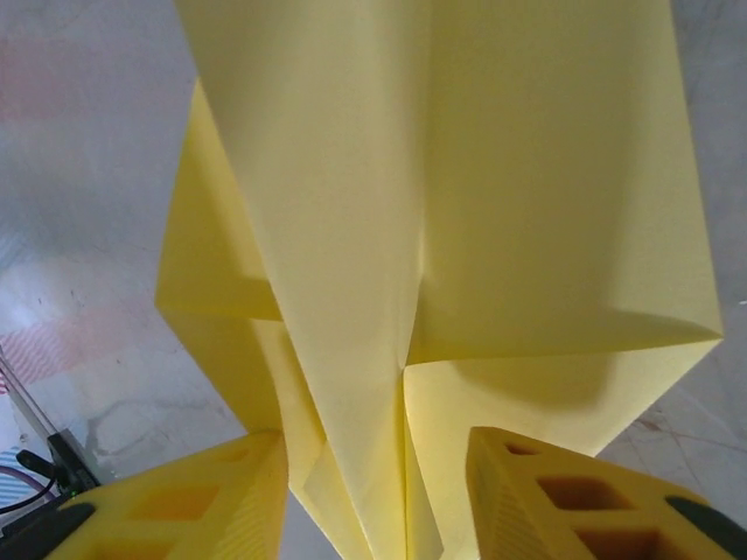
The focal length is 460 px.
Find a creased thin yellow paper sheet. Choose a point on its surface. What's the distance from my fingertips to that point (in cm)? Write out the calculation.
Where the fingertips would meet: pixel (375, 454), depth ≈ 9.3 cm
Creased thin yellow paper sheet: pixel (437, 230), depth ≈ 8.8 cm
Forward = object depth − fingertip depth = 8.8 − 9.3 = -0.5 cm
Right of the fingertips ≈ 1.2 cm
Down from the fingertips ≈ -4.5 cm
Straight-line distance = √(forward² + right² + down²) = √((-0.5)² + 1.2² + (-4.5)²) = 4.7 cm
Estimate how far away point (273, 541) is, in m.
0.08
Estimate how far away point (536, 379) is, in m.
0.08
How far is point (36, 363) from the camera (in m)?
0.43
